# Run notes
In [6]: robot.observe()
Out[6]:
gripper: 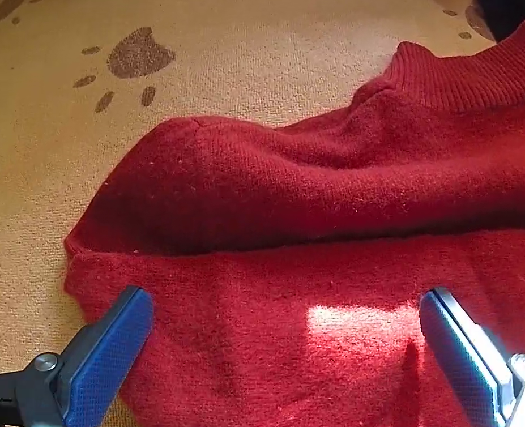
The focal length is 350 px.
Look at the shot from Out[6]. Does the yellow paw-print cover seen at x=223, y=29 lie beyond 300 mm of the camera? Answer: No
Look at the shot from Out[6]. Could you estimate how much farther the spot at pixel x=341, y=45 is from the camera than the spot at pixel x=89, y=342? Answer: 111 mm
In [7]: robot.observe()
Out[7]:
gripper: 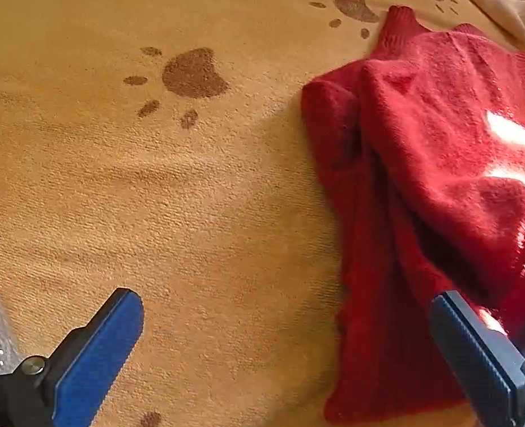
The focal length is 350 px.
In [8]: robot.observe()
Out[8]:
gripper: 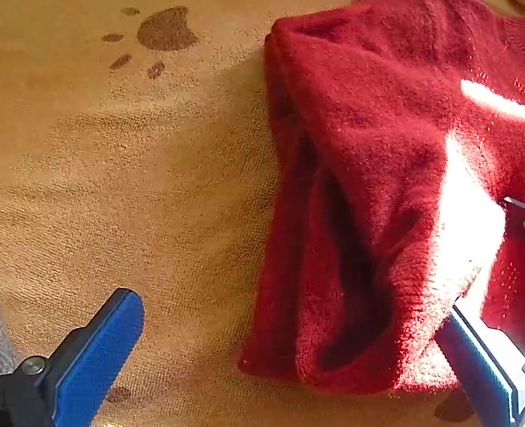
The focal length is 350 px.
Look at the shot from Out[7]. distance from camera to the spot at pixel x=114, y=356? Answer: 90 mm
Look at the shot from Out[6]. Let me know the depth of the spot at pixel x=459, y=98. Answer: 167 mm
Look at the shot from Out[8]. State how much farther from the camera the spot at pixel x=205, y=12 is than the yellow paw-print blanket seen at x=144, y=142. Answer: 27 mm
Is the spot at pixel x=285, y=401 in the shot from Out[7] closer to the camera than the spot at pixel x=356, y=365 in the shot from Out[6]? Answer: No
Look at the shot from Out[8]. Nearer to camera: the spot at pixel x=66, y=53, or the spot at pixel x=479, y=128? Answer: The spot at pixel x=479, y=128
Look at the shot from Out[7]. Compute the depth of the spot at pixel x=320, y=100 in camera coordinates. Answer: 190 mm
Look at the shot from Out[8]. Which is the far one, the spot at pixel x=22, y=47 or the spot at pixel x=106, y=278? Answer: The spot at pixel x=22, y=47
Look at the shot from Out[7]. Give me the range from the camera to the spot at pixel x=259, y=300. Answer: 167 mm
